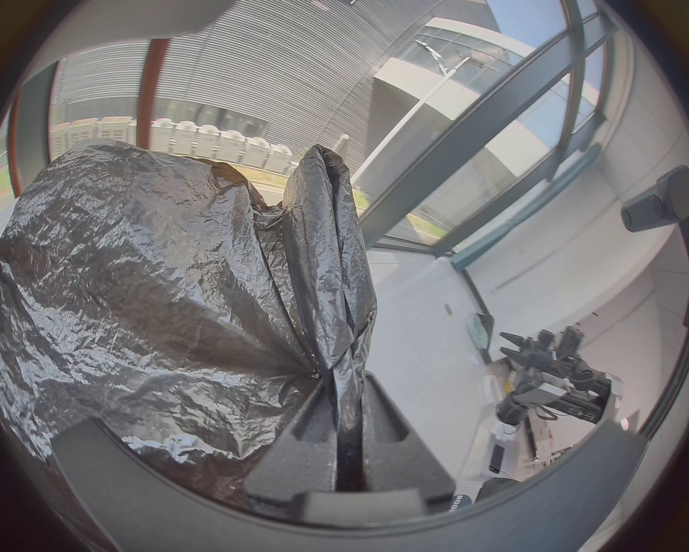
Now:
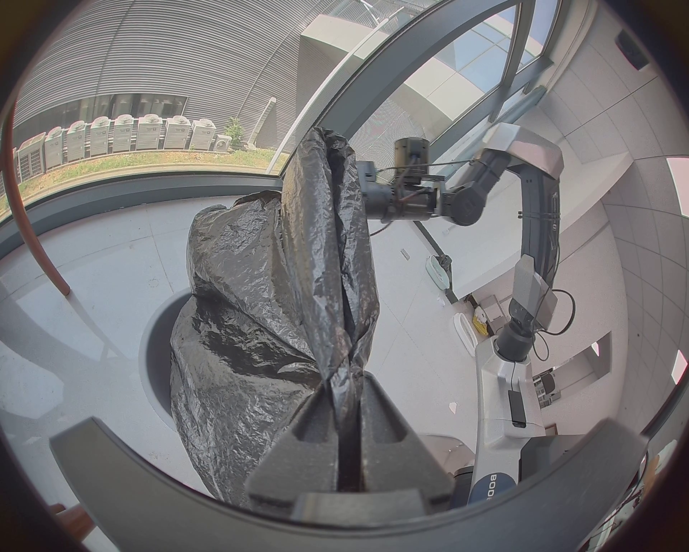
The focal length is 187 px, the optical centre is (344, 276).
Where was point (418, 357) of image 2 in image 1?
[439, 408]
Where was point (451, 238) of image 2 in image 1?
[498, 297]
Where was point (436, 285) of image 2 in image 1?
[473, 343]
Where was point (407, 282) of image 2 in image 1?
[445, 337]
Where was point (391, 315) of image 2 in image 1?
[422, 366]
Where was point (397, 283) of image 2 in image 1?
[434, 337]
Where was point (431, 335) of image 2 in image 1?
[456, 391]
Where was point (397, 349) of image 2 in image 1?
[421, 397]
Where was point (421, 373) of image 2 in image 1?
[438, 424]
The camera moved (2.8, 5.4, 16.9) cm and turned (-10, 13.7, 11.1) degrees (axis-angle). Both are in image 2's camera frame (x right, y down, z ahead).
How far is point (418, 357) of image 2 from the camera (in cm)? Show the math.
Match in image 1: (439, 408)
Lens distortion: too large to triangulate
Estimated depth ≈ 94.3 cm
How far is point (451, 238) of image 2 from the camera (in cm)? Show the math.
Match in image 1: (498, 297)
Lens distortion: too large to triangulate
Estimated depth ≈ 266.4 cm
